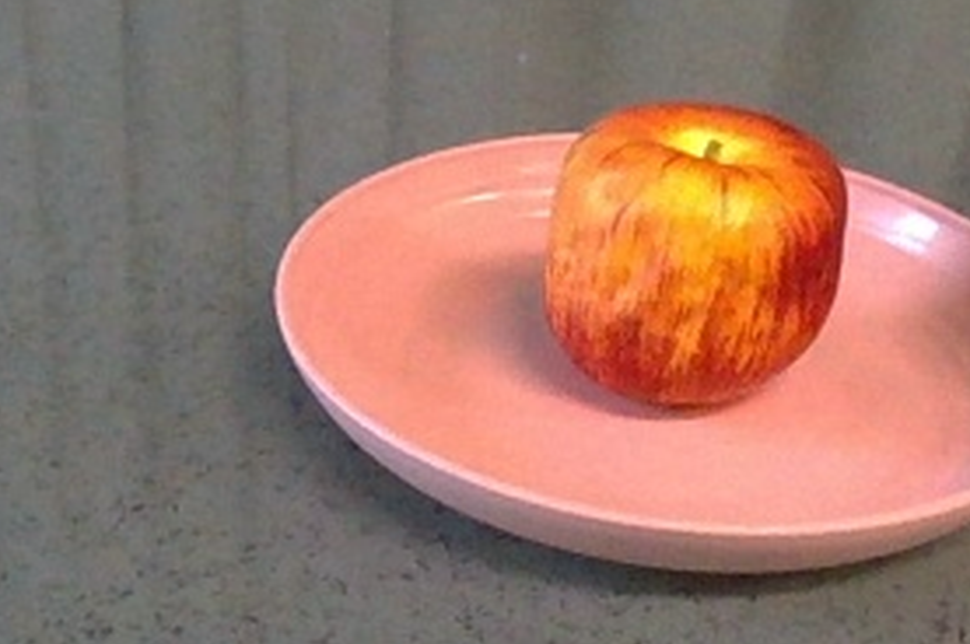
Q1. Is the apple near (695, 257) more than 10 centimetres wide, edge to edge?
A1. No

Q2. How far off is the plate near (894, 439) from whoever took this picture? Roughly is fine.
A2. Roughly 33 centimetres from the viewpoint.

